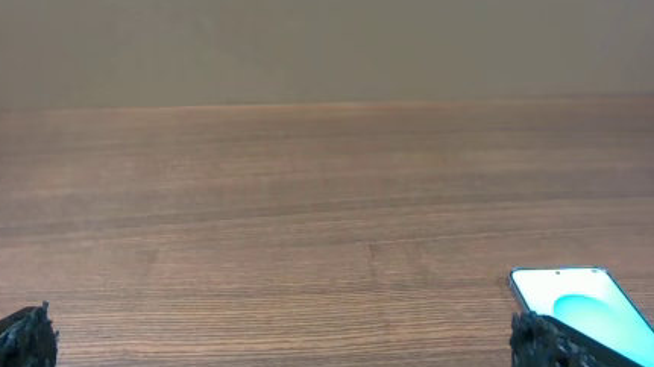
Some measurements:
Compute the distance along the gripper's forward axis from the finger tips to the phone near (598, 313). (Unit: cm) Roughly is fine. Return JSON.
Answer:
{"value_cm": 17}
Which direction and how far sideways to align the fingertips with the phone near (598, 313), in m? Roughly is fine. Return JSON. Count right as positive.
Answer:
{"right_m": 0.20}
